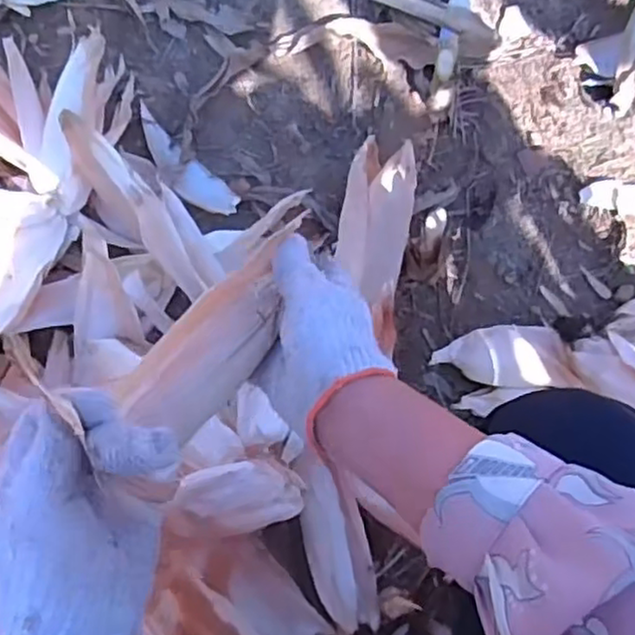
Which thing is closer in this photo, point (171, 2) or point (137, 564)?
point (137, 564)

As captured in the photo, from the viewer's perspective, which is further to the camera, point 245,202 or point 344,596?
point 245,202

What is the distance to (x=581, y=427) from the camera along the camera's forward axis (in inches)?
16.62

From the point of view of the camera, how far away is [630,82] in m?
0.787

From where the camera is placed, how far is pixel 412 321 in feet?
2.567

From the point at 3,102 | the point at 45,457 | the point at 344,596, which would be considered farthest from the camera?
the point at 3,102

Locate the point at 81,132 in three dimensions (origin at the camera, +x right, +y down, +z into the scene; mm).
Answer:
(-230, -181, 685)

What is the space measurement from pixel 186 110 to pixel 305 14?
0.197 metres

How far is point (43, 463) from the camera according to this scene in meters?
0.347

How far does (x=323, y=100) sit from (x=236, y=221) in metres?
0.187

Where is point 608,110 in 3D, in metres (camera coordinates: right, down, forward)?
(0.349, -0.249, 0.817)

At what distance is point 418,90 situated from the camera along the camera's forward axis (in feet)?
2.715

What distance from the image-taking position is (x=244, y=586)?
0.660 m

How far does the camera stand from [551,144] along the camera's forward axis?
2.672 feet

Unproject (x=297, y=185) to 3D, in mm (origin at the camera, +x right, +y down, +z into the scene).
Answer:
(-24, -157, 824)

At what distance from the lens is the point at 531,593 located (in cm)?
31.3

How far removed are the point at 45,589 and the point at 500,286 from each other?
0.587m

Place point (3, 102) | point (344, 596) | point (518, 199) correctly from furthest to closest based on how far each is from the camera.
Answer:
point (518, 199), point (3, 102), point (344, 596)

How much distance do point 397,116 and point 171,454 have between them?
55.7 centimetres

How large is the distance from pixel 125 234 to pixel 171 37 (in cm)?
26.4

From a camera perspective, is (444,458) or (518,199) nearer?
(444,458)

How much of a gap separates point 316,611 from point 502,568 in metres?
0.392

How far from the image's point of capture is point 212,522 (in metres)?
0.613
